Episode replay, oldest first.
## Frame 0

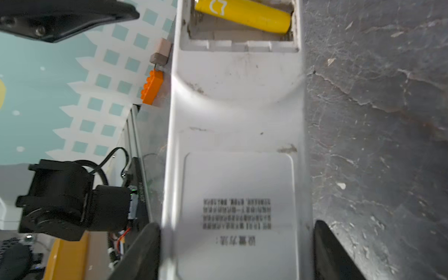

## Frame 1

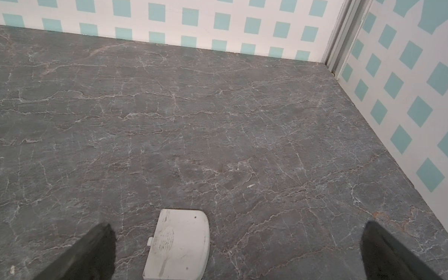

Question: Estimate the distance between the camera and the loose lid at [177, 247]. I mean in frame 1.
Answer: About 8.2 inches

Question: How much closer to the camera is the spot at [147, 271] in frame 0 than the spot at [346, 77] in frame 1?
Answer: 16.1 inches

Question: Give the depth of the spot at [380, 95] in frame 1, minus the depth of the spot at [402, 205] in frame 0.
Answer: 11.1 inches

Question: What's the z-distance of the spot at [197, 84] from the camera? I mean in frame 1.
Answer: About 14.4 inches

